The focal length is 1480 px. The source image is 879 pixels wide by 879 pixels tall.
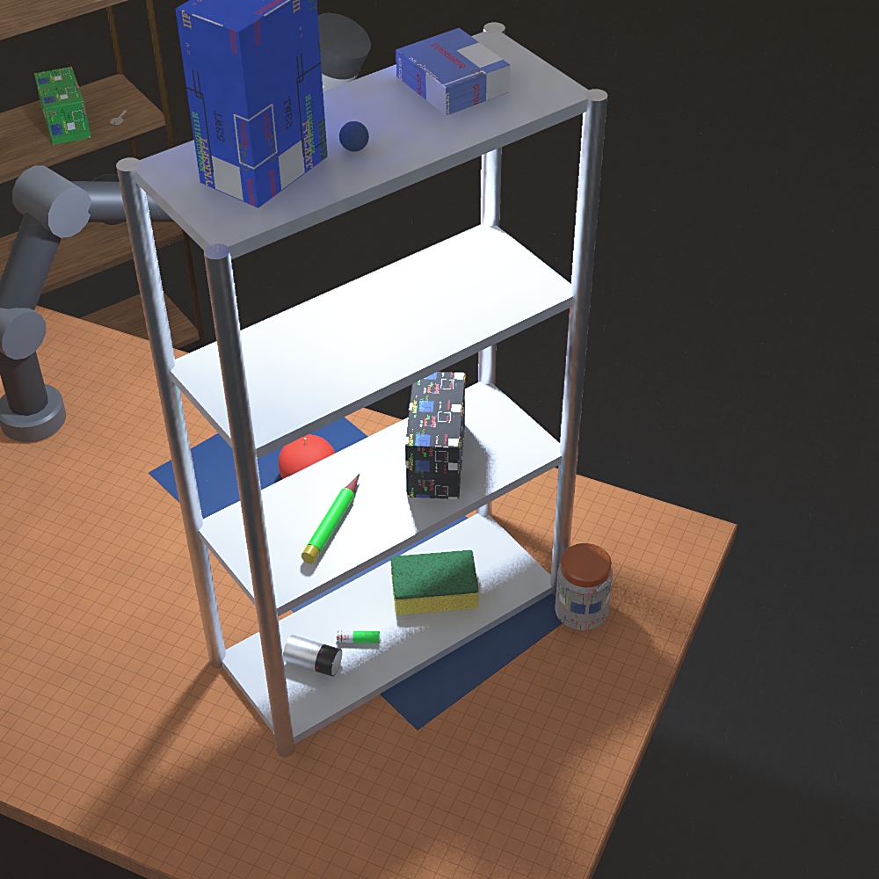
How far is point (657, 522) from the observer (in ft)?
6.220

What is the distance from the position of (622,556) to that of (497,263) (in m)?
0.495

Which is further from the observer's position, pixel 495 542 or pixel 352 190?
pixel 495 542

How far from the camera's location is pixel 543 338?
10.165 ft

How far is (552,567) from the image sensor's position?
1.781 m

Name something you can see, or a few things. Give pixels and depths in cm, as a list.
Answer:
- box (453, 71): 130.8 cm

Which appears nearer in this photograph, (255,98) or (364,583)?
(255,98)

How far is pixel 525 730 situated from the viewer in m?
1.671

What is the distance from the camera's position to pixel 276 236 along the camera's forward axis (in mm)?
1199

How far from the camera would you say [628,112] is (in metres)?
3.724

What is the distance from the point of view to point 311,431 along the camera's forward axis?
4.479 feet

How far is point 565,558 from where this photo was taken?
172.7 centimetres

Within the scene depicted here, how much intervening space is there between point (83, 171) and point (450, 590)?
7.074 ft

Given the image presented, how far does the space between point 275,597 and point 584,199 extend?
0.503m

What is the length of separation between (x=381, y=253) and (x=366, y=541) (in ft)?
6.017

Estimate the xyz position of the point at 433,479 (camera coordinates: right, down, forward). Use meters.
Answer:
(-0.006, 0.043, 1.578)

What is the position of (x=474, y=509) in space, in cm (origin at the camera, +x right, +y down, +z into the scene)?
(3.8, 7.6, 160.2)
